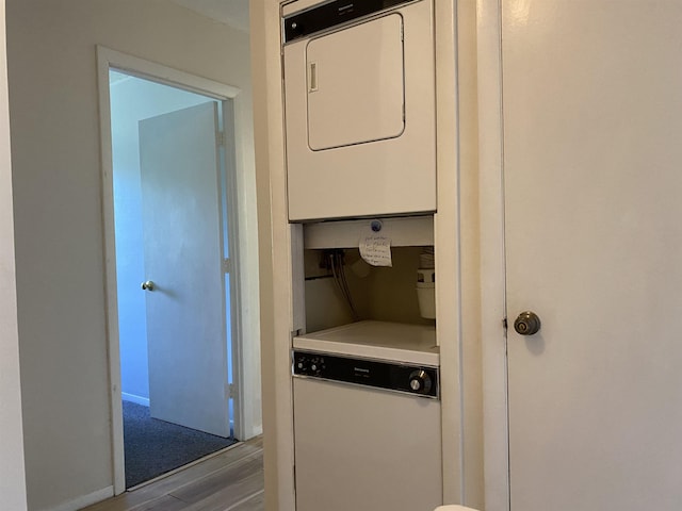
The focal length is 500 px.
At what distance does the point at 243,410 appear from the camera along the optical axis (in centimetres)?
327

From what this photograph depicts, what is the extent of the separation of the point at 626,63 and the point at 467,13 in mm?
418

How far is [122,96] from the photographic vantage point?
4.08 m

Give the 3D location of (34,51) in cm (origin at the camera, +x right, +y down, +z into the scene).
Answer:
(-142, -94, 233)

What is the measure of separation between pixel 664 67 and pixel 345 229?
0.95 metres

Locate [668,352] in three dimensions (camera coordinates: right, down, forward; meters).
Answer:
(0.70, 0.21, 1.07)

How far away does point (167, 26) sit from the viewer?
2.91 meters

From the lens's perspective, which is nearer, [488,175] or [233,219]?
[488,175]

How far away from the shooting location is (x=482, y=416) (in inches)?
51.8

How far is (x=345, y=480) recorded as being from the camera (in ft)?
5.13

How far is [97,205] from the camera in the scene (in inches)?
102

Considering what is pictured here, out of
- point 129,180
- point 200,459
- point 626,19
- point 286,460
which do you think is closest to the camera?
point 626,19

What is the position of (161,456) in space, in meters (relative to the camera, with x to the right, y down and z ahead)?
(-1.08, 1.21, 3.03)

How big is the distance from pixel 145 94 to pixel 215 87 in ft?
3.55

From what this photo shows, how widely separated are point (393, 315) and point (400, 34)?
1048 millimetres

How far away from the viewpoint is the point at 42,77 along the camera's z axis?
7.73 feet

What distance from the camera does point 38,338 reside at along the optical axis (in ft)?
7.69

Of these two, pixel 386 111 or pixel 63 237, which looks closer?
pixel 386 111

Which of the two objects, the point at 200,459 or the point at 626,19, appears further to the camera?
the point at 200,459

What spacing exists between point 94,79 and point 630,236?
2.54m

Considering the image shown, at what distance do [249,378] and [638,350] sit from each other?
261 cm

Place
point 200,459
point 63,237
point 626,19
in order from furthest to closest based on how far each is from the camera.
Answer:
point 200,459
point 63,237
point 626,19

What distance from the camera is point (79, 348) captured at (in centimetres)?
250
